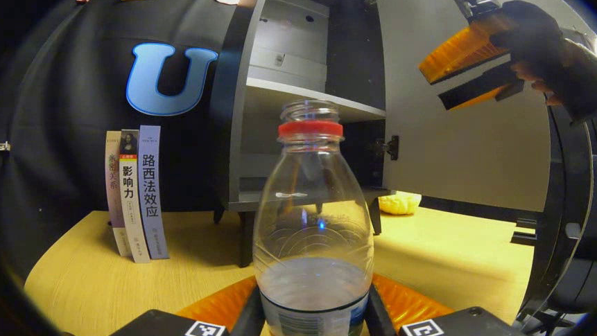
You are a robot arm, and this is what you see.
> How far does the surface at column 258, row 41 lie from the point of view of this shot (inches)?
I'd estimate 23.6 inches.
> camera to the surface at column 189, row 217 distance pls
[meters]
Close to 0.595 meters.
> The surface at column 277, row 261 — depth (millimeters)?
Looks like 89 millimeters.
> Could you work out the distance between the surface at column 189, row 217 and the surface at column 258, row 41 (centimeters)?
approx 65.5 centimeters
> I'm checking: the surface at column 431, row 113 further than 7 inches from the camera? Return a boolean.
True
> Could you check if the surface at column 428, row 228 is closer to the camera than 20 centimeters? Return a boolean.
False
